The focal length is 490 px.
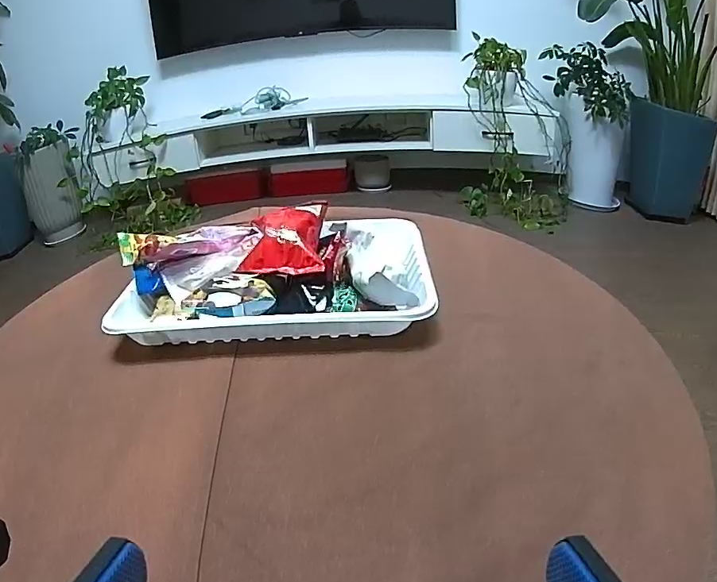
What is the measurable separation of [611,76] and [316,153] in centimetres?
131.4

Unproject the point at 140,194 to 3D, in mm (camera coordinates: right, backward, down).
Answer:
(-955, -2013, -469)

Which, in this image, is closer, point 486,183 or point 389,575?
point 389,575

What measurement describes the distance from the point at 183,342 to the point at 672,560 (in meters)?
0.38

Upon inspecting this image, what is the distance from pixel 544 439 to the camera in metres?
0.27

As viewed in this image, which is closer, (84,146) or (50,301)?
(50,301)

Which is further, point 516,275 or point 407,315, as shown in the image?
point 516,275

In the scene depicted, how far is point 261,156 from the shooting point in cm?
203.2

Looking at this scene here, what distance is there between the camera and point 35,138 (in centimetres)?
184.8

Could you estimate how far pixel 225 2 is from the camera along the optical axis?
1.87 meters

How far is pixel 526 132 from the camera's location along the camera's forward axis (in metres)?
1.84

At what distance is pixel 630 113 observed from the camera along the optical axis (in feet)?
5.85

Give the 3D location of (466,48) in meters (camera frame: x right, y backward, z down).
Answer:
(0.472, -1.963, -1.112)

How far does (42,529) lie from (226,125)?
6.253 feet

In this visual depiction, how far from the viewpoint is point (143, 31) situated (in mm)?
1891

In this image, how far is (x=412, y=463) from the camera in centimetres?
26.1

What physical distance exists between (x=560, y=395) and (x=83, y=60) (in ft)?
8.11
